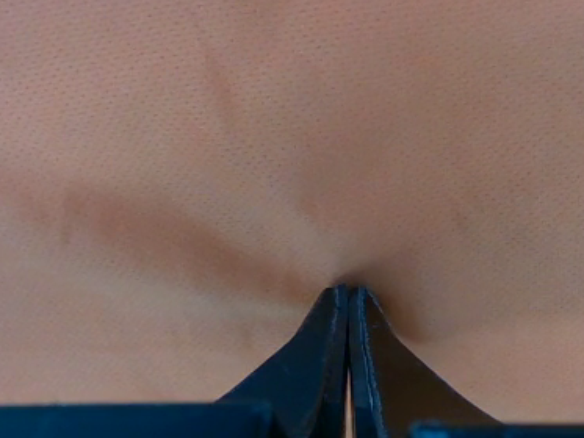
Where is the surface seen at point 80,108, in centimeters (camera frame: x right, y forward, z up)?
(-4.4, 13.3, 2.3)

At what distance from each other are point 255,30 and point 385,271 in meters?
0.061

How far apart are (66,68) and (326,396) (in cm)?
8.7

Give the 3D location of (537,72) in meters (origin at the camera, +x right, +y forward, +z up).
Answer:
(0.048, 0.117, 0.029)

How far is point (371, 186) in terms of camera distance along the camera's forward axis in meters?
0.134

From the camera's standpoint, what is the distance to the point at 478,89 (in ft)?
0.393

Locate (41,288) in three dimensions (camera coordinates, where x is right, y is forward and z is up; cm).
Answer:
(-6.1, 15.8, -1.7)

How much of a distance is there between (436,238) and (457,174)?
0.017 m

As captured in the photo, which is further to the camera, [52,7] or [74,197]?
[74,197]

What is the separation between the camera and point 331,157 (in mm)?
132

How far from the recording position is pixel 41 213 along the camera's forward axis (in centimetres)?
14.7

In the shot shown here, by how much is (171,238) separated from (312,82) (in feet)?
0.167

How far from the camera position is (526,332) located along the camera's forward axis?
14.5 cm

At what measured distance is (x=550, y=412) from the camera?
0.509 ft

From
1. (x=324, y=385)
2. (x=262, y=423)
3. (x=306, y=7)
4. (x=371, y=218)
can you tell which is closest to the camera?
(x=262, y=423)

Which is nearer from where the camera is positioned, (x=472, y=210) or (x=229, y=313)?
(x=472, y=210)

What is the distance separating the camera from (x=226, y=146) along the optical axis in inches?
5.25

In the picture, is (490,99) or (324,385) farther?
(490,99)

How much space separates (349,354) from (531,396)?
7.3 cm

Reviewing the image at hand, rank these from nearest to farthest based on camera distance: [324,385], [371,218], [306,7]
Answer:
1. [324,385]
2. [306,7]
3. [371,218]

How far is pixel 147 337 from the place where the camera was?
0.161 m

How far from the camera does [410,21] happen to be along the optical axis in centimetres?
11.5

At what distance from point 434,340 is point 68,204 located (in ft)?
0.302
